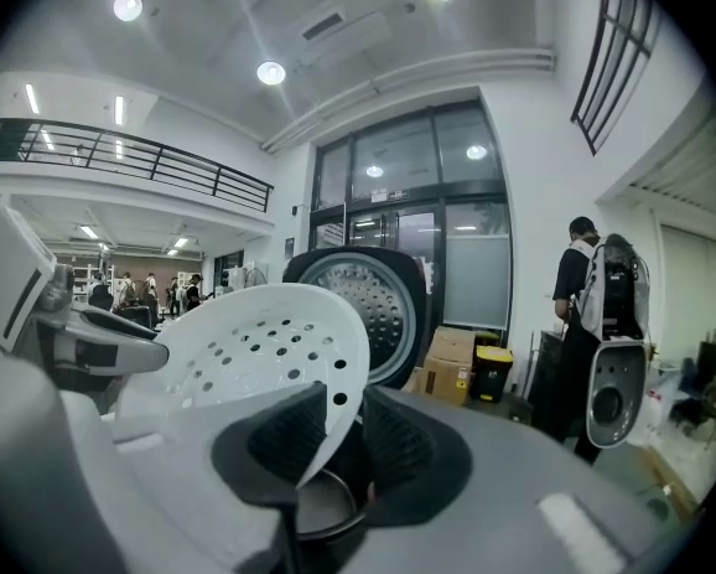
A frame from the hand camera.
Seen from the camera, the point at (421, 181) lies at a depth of 2.66 m.
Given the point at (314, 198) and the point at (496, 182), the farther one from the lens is the point at (314, 198).
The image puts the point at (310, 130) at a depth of 3.36 m.
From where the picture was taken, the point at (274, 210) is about 3.99 m away.
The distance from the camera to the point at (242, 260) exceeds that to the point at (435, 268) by 2.46 m.
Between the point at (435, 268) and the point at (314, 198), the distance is 2.87 m.
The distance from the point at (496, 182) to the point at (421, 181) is 1.09 m.
